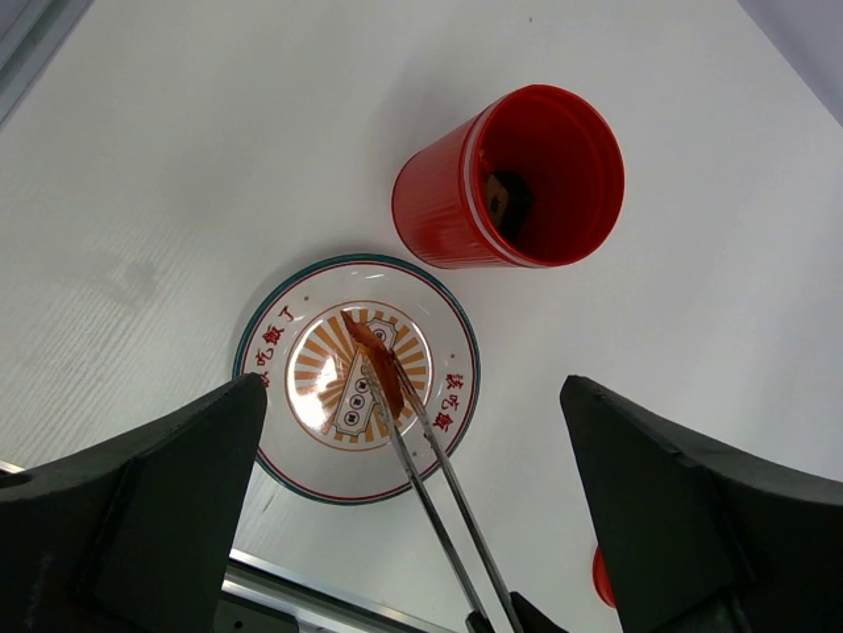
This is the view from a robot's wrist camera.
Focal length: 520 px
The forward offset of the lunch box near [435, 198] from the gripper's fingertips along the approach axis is 200 mm.
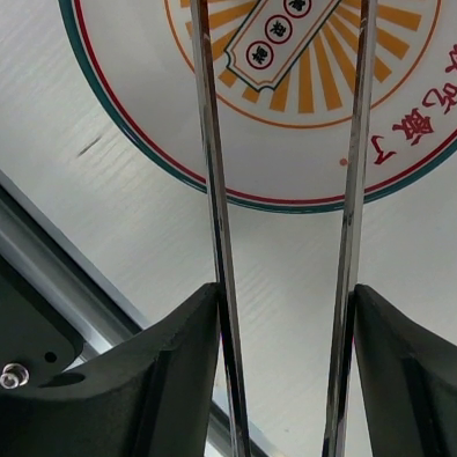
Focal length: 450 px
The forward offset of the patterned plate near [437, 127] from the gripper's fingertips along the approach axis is 89 mm.
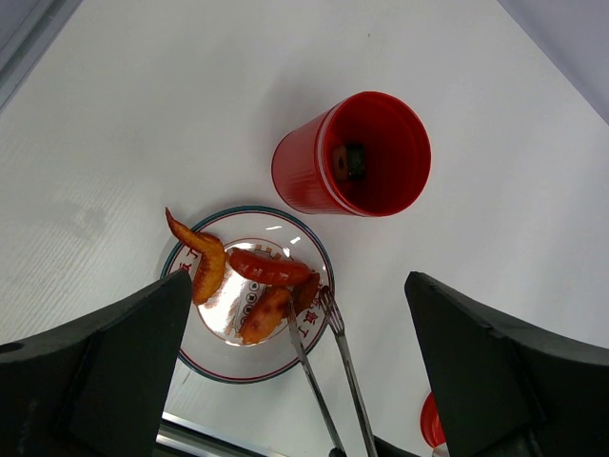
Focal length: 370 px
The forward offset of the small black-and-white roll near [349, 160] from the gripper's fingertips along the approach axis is 252 mm.
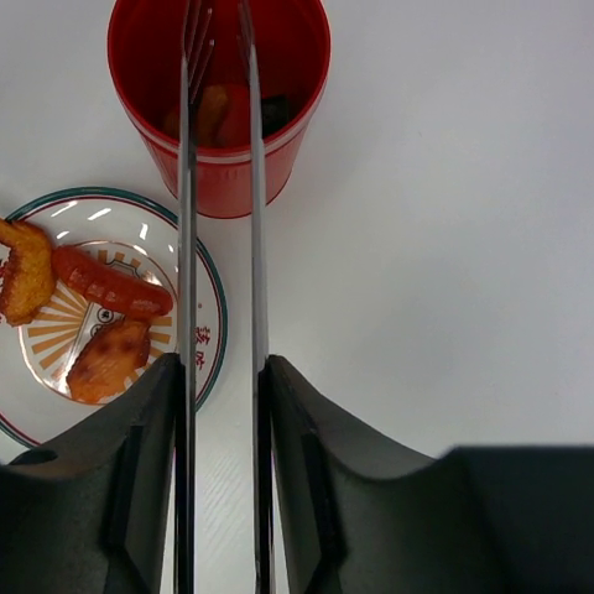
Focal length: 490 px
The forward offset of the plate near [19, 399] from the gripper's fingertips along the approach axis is 96 mm.
